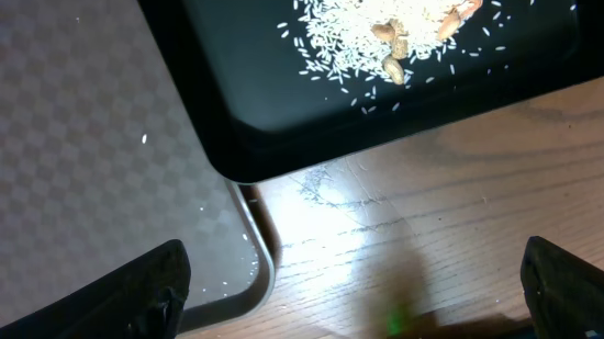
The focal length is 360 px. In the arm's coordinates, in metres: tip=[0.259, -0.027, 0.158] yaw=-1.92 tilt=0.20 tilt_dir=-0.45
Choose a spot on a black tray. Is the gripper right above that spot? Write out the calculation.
Black tray: at (277, 123)
Going straight down, the gripper lands at: (344, 141)
Gap right in the picture ≈ -0.049 m
Gap up in the picture ≈ 0.008 m
Picture right, in the arm's axes = (cos(yaw), sin(yaw)) = (cos(-1.92), sin(-1.92)) = (-0.342, -0.940)
Picture up, in the arm's axes = (-sin(yaw), cos(yaw)) = (0.940, -0.342)
Move = gap right × picture right + gap up × picture up = -0.049 × (-0.342, -0.940) + 0.008 × (0.940, -0.342) = (0.024, 0.043) m
Goal = tip + move = (0.259, -0.027) + (0.024, 0.043) = (0.283, 0.016) m
Length of the move = √(0.024² + 0.043²) = 0.049 m
Lined up (within 0.02 m)? 0.049 ≥ 0.02, so no
